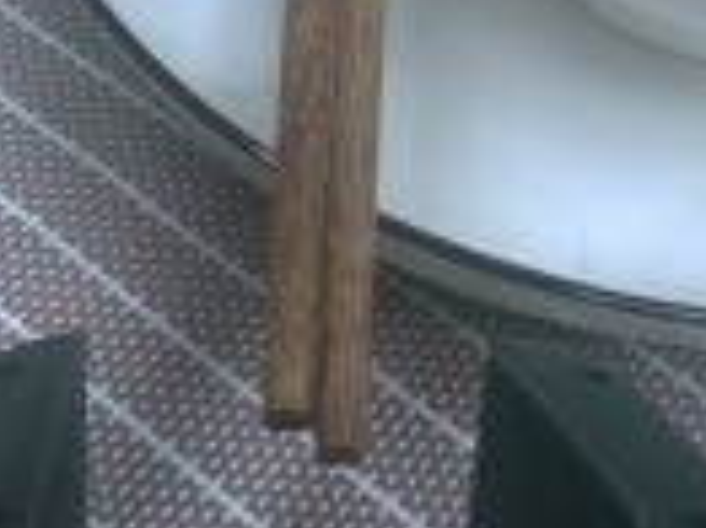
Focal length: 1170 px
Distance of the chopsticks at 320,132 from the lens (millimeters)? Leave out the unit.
104
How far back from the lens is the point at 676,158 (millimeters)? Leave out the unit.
161
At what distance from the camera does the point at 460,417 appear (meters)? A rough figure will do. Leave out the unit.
0.14
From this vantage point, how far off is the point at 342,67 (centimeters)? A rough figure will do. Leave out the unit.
11
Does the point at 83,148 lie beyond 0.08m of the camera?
yes
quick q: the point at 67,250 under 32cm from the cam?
yes
